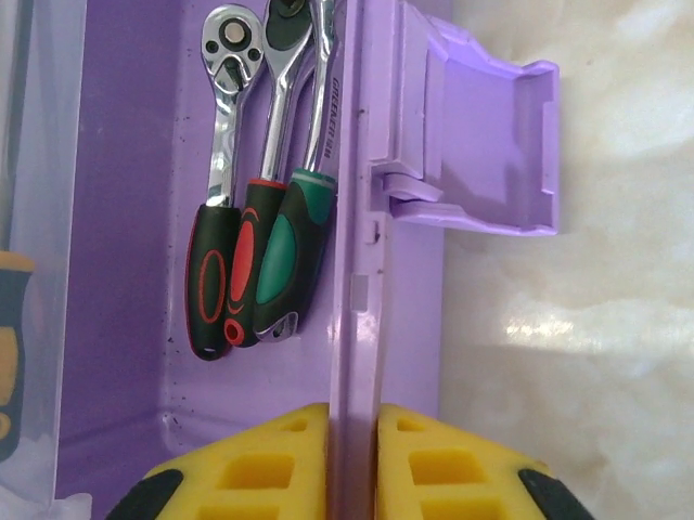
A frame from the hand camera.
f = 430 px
Operator: How far off is the spot at pixel [154, 276] from whoever took this picture, in millimeters? Number only.
Robot: 196
Operator: Identify whichever of the spot at pixel [262, 212] and the spot at pixel [590, 262] lies farther from the camera.
Robot: spot at pixel [262, 212]
Operator: Depth estimate for the spot at pixel [358, 55], please. I need it in millimeters. Number only.
Robot: 84
Operator: Need depth of the spot at pixel [483, 332] from the camera. I need it in millimeters. Number only.
Robot: 139
Operator: Any idea how far the spot at pixel [483, 332] is from the spot at pixel [381, 275], in millimeters? Number only.
Robot: 73
Operator: camera to the spot at pixel [80, 478] distance pls
I need it in millimeters. Number only.
Robot: 161
Operator: how far apart the spot at pixel [80, 478] and the spot at pixel [358, 55]
I need it in millimeters. Number only.
Robot: 178
